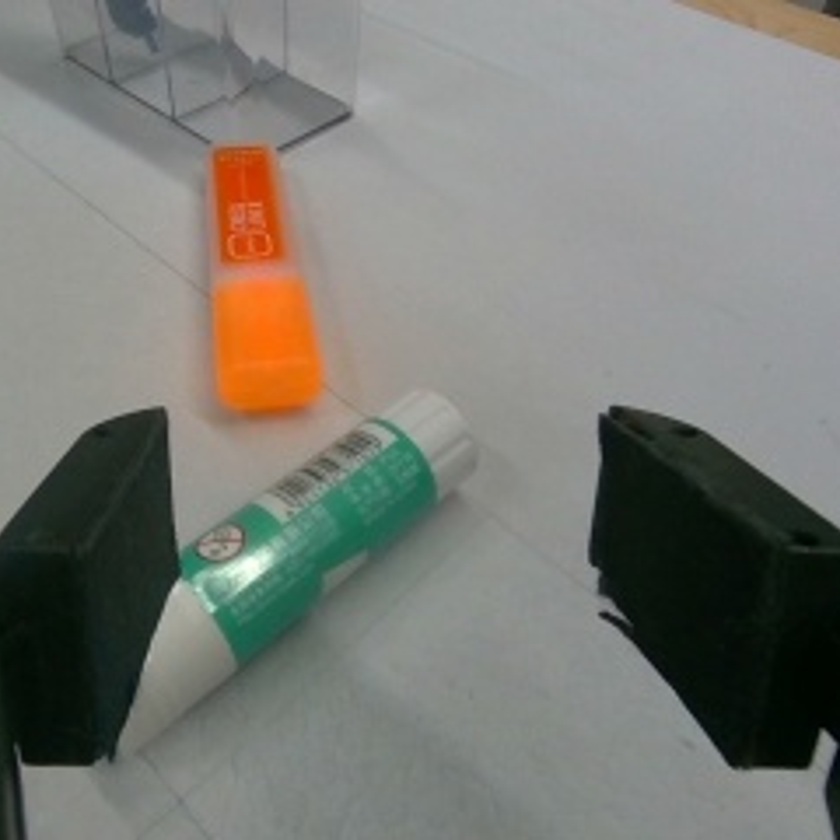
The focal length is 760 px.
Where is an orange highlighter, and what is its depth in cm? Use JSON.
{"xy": [271, 365], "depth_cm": 18.6}
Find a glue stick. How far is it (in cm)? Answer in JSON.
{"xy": [264, 565], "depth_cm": 14.7}
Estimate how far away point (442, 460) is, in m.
0.166
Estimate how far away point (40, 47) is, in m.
0.335
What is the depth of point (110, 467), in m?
0.079
